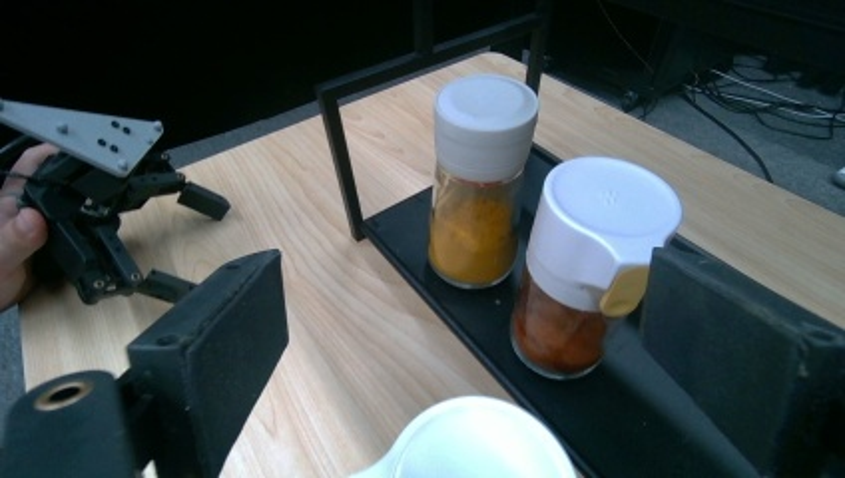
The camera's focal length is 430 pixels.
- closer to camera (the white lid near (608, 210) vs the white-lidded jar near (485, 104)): white lid
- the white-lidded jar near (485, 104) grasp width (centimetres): 5.1
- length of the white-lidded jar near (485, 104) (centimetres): 14.1
